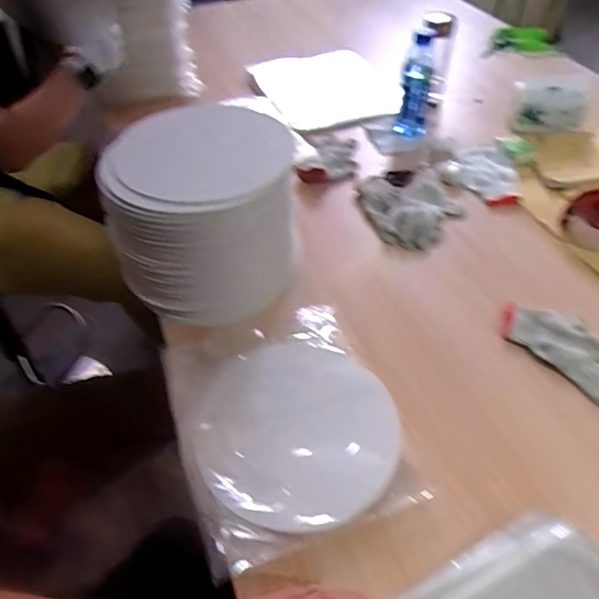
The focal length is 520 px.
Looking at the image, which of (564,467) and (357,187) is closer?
(564,467)

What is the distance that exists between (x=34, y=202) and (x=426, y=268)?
75.2cm

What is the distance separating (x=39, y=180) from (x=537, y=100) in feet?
3.551

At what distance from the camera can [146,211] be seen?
63.4cm

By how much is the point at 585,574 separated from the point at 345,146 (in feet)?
2.767

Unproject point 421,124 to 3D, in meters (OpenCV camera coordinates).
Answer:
(0.262, -0.378, 1.117)

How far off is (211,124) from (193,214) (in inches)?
8.12

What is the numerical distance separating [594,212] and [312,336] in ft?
1.751

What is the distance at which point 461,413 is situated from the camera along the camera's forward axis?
0.656m

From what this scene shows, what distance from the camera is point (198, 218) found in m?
0.627

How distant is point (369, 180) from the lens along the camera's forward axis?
0.984m

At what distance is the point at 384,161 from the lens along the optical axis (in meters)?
1.075

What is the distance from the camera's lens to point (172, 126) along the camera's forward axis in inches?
29.43

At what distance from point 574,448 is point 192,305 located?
53.6 cm

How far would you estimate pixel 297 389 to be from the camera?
646mm

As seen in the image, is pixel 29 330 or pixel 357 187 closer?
pixel 357 187

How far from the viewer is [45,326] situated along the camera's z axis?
161.4cm

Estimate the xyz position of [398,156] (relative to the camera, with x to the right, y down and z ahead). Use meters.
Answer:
(0.208, -0.301, 1.091)

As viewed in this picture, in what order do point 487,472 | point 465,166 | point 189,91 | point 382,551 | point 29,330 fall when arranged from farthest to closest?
point 29,330 → point 189,91 → point 465,166 → point 487,472 → point 382,551

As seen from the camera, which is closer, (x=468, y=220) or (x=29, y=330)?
(x=468, y=220)

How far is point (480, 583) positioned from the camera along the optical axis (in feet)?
1.714

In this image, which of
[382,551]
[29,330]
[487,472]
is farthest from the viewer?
[29,330]

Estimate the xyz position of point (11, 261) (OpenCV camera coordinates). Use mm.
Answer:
(-563, -74, 1012)
